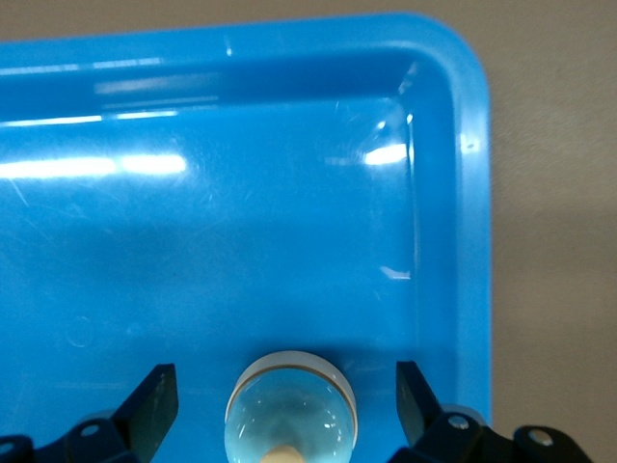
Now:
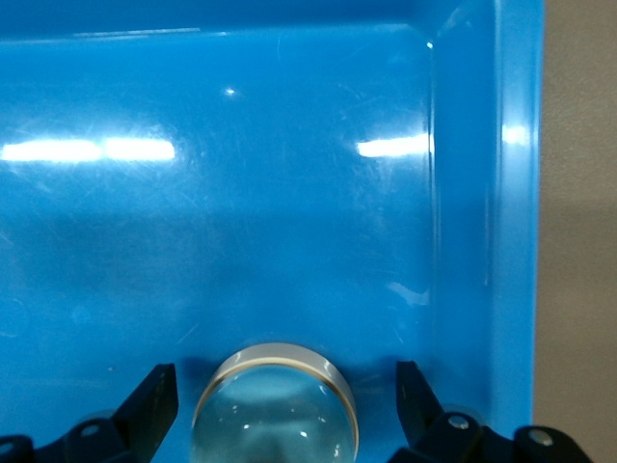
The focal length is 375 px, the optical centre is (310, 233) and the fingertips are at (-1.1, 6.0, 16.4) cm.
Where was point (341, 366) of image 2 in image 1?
[340, 352]
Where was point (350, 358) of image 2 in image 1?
[347, 344]
